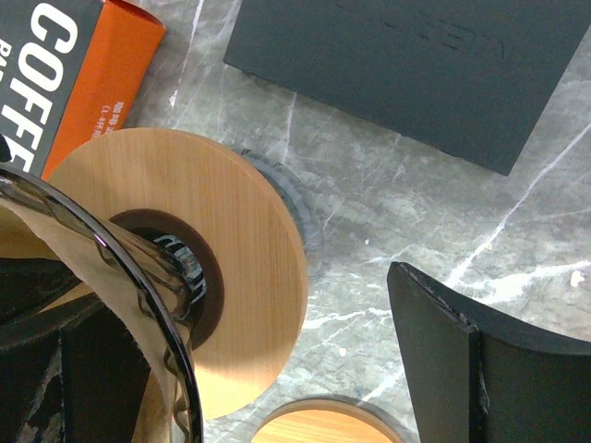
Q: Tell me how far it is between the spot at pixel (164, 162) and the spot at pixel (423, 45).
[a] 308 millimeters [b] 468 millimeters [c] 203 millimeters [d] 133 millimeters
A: d
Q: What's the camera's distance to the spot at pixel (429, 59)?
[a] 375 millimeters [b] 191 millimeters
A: b
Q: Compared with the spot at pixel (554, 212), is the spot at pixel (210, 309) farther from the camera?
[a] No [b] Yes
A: a
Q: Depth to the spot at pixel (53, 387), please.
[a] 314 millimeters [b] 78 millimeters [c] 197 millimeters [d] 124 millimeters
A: b
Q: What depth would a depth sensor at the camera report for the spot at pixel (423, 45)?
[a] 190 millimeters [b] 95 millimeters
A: a
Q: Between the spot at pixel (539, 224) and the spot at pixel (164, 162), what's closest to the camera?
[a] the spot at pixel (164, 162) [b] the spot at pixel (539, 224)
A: a
